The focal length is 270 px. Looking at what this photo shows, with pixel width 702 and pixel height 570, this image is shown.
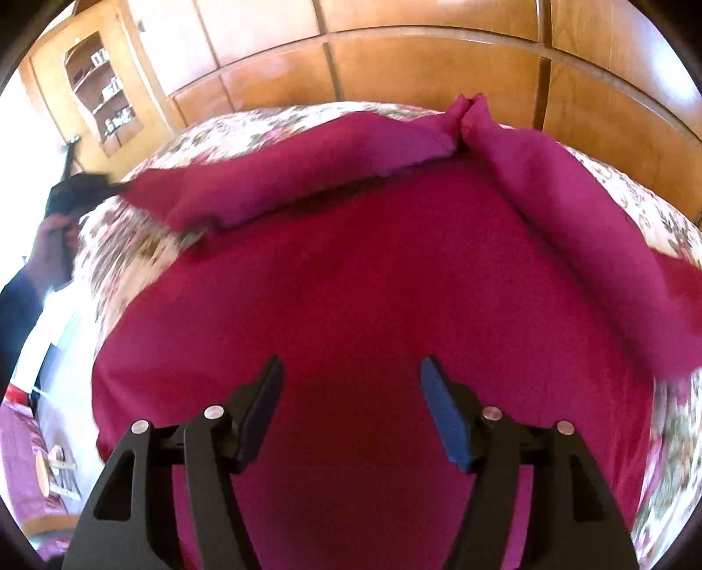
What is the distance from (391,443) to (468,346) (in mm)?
65

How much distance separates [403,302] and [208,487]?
0.134 metres

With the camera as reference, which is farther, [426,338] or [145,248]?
[145,248]

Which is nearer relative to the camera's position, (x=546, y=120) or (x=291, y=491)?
(x=291, y=491)

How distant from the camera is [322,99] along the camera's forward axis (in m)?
0.491

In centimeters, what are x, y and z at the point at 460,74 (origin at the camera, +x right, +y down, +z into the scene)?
(17.8, -35.2, 30.4)

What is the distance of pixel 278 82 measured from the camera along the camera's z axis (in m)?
0.495

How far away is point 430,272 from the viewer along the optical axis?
0.164 m

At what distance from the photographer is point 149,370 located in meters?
0.150

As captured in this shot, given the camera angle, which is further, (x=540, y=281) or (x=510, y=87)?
(x=510, y=87)

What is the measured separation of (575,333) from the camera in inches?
4.95

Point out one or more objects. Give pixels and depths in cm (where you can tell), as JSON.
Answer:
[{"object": "magenta garment", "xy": [359, 281]}, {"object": "floral bedcover", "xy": [132, 246], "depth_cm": 29.7}, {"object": "open shelf", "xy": [106, 101]}]

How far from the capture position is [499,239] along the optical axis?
0.171 m

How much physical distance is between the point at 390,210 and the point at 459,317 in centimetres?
10.1

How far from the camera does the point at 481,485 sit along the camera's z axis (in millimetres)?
47

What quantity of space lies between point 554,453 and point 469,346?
8.7 centimetres

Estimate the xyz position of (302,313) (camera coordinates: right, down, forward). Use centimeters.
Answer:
(-2.9, 1.2, 16.3)

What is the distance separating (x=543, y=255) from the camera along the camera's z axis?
0.526 feet
